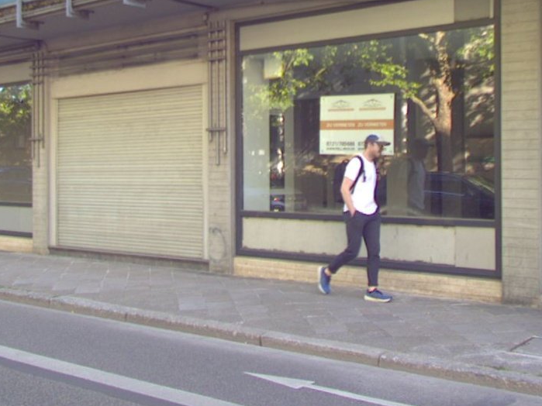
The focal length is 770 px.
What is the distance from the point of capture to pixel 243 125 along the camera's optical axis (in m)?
10.4

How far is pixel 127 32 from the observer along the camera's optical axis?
11.5m

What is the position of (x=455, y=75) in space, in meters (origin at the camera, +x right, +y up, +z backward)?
(3.70, 2.52, -16.00)

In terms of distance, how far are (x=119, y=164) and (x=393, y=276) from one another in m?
4.83

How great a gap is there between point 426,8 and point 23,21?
5.76 metres

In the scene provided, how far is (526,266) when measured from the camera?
815 centimetres

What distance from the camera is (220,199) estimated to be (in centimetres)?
1052

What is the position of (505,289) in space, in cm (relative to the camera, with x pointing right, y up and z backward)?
(241, -86, -837)

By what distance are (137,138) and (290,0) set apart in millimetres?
3292

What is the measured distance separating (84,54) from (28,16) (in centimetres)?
158

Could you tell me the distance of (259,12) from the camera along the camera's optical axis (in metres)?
9.99

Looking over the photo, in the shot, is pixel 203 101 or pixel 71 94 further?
pixel 71 94

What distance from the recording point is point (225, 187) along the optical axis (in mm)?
10423

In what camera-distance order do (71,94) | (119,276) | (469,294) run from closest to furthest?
(469,294) < (119,276) < (71,94)

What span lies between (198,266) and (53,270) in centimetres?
225

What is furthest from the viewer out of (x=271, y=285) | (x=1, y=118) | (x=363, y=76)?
(x=1, y=118)

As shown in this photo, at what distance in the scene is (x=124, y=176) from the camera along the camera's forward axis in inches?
463

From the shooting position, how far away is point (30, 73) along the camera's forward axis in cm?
1297

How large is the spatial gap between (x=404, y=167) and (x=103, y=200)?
5.77 m

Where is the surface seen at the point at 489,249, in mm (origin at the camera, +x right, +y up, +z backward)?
(2291, -471, -8510)

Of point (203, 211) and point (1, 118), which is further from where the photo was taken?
point (1, 118)

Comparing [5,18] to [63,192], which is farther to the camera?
[63,192]

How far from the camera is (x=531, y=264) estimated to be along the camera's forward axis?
26.7ft
